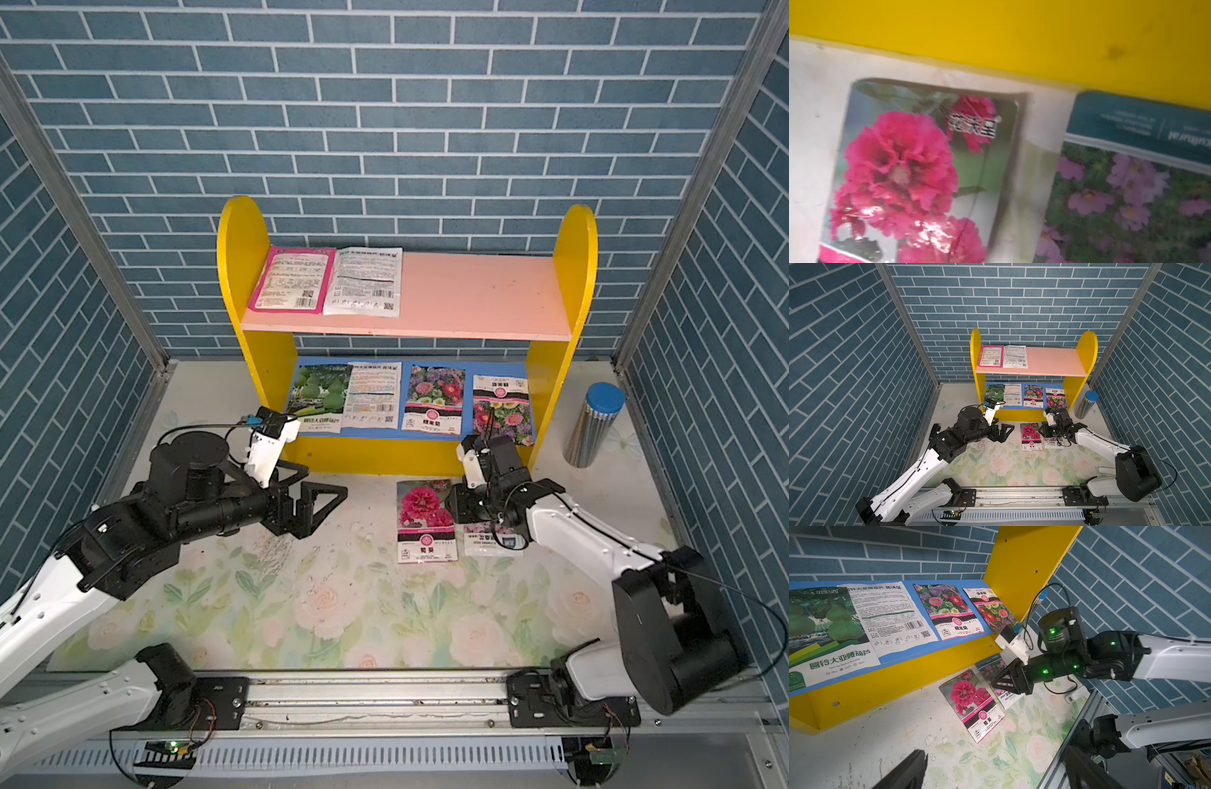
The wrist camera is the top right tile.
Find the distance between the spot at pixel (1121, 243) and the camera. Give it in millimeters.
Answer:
146 mm
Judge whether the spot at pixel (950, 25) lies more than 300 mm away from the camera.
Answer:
No
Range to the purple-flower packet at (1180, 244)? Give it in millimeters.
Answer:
144 mm
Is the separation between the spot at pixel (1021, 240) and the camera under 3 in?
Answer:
No
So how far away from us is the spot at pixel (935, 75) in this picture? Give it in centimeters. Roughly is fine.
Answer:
17 cm
